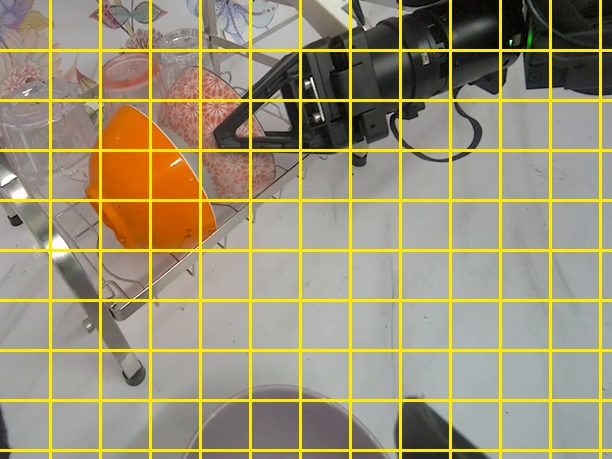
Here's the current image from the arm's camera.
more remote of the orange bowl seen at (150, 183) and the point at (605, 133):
point at (605, 133)
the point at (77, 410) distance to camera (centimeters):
27.1
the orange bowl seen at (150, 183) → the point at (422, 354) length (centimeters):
22.9
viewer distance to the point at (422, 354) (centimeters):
33.1
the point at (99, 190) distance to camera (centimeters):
24.9
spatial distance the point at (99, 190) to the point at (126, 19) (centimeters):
37.2
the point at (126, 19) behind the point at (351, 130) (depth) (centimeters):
23.2
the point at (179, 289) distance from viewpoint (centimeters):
34.3
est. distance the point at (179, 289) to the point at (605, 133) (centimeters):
47.8
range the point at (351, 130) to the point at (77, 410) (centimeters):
26.9
